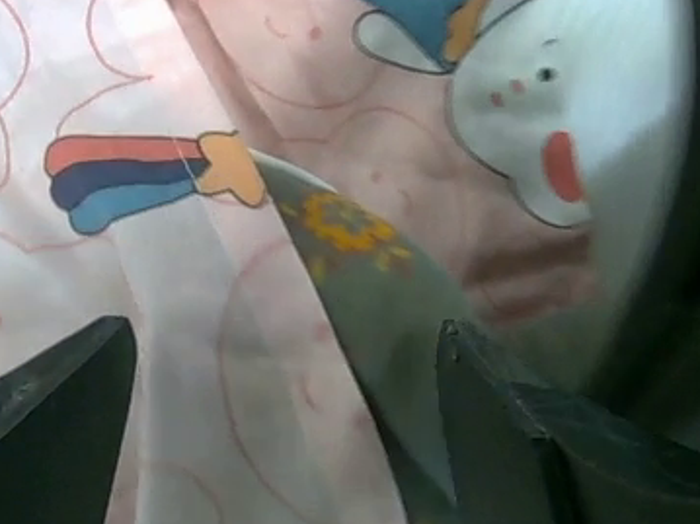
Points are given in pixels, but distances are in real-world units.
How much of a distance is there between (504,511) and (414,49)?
0.159 m

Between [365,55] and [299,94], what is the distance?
0.075 ft

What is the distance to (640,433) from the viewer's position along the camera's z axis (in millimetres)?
90

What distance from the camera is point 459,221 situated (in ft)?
0.775

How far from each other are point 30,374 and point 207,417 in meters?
0.056

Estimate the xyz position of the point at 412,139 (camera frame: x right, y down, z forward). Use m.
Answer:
(0.019, -0.037, 0.233)

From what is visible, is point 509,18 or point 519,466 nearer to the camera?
point 519,466

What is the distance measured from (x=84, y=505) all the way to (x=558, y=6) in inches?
7.48

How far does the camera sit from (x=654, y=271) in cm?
13.8

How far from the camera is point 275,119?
226 millimetres

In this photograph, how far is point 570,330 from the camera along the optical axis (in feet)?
0.810

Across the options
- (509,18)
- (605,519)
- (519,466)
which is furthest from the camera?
(509,18)

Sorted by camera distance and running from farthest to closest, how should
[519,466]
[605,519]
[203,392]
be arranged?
1. [203,392]
2. [519,466]
3. [605,519]

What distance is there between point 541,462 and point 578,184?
16.8 centimetres

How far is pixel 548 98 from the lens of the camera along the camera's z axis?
234 mm

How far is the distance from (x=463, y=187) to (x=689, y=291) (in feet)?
0.368

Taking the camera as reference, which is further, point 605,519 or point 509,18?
point 509,18

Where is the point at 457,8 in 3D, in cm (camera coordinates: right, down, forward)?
(3.2, -7.5, 22.6)

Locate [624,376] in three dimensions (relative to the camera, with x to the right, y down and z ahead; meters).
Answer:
(0.051, 0.022, 0.145)

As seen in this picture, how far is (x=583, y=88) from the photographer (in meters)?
0.234

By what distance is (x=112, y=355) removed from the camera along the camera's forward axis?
136mm

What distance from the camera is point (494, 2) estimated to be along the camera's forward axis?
0.743ft
